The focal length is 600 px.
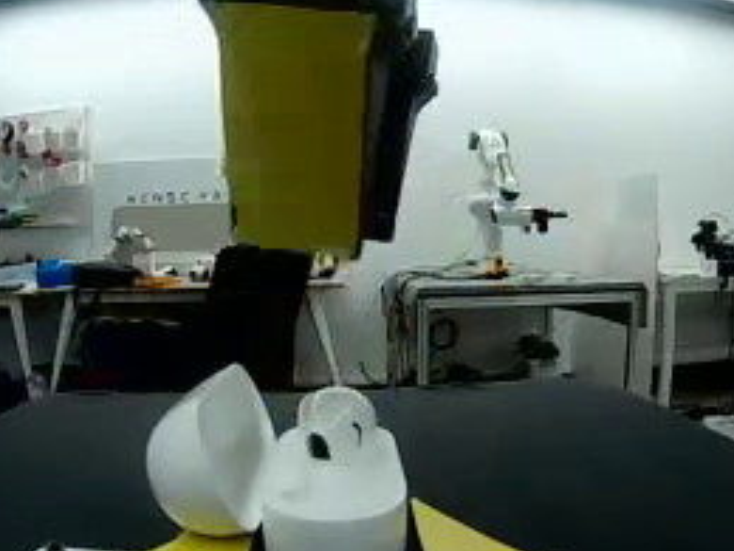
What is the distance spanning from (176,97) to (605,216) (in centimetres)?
240.5

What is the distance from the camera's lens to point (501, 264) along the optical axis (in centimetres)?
263.9

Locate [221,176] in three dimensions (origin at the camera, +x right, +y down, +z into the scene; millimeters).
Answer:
(-758, -519, 3029)

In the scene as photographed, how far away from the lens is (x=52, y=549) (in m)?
0.256

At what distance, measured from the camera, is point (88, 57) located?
299.0 centimetres

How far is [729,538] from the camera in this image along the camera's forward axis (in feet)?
0.912

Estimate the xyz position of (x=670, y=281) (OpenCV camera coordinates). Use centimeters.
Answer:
(150.3, 2.5, 268.4)

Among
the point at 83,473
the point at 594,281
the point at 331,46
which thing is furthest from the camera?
the point at 594,281

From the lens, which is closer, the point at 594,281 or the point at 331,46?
the point at 331,46

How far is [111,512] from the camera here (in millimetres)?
340

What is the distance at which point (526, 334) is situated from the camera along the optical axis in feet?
10.361

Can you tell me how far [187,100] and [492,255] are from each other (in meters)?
1.793

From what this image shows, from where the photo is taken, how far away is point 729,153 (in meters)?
3.181

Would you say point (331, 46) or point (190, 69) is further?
point (190, 69)

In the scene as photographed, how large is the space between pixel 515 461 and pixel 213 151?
9.418ft

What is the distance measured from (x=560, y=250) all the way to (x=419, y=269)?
2.627 feet

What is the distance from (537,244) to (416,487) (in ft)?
9.342

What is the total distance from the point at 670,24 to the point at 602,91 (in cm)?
77.7

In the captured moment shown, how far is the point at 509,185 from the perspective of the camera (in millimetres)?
2642

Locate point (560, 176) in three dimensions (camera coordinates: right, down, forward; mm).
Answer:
(1060, -541, 3119)

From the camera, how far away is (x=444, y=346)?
2782 mm

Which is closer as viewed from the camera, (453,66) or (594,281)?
(594,281)

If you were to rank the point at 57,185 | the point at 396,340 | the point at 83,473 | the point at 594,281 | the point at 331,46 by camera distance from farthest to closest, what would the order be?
the point at 57,185
the point at 396,340
the point at 594,281
the point at 83,473
the point at 331,46
